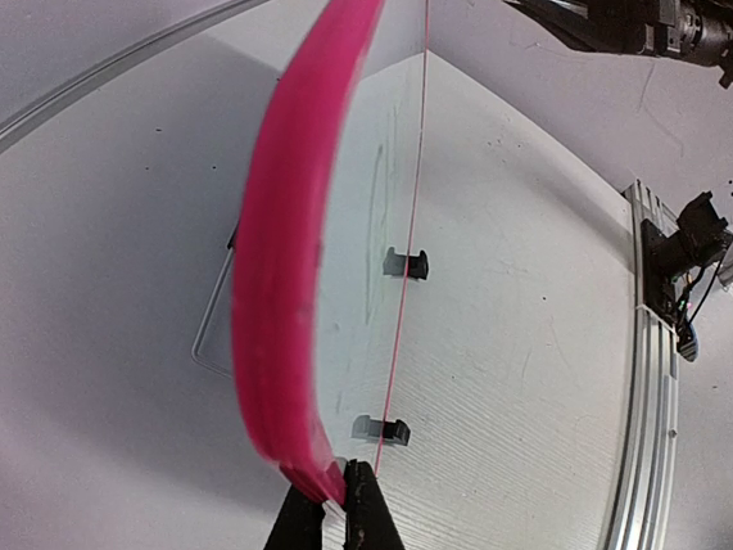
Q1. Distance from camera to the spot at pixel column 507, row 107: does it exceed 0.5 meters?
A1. Yes.

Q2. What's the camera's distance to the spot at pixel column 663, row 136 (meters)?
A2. 0.625

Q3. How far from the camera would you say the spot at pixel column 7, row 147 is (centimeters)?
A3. 30.3

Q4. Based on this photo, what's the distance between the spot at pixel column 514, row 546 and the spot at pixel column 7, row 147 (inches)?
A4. 23.1

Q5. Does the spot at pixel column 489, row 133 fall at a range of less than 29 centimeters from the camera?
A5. No.

